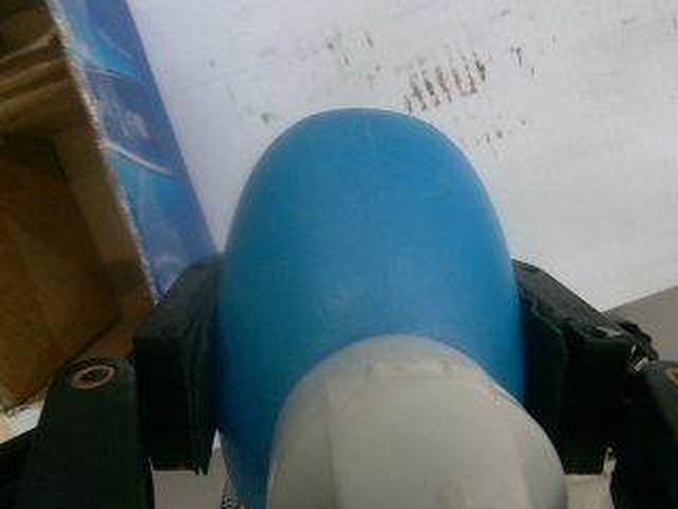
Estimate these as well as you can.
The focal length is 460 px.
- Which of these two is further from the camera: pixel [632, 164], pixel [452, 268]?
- Pixel [632, 164].
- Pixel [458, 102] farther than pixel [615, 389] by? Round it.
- 0.31m.
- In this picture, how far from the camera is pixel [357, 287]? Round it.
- 0.07m.
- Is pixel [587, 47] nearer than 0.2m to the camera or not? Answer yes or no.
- No.
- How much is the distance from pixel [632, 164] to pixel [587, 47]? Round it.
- 0.11m.
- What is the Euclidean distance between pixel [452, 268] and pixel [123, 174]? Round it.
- 0.18m.
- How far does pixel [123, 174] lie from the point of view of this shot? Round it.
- 0.21m.
